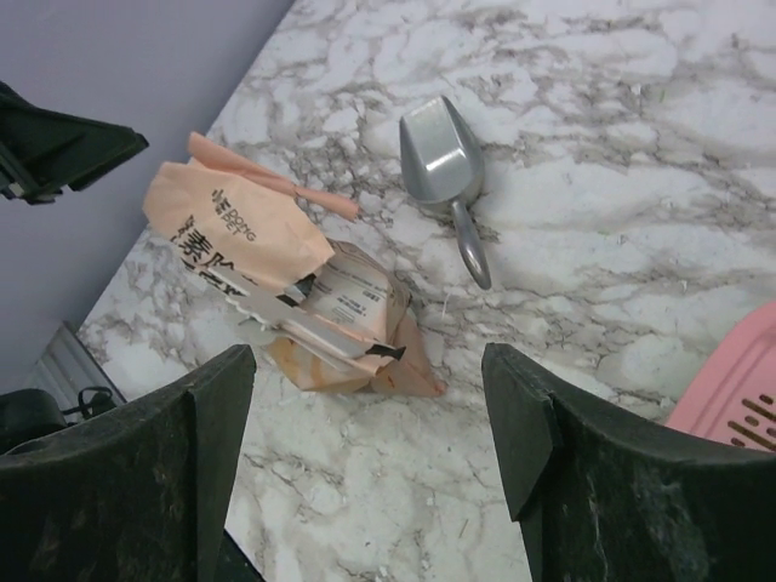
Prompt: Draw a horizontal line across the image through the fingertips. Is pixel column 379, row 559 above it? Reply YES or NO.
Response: NO

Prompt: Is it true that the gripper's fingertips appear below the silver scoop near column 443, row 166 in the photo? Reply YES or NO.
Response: YES

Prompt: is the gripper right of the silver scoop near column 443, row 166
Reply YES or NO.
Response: NO

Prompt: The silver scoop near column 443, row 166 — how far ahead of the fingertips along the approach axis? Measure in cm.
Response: about 34.1 cm

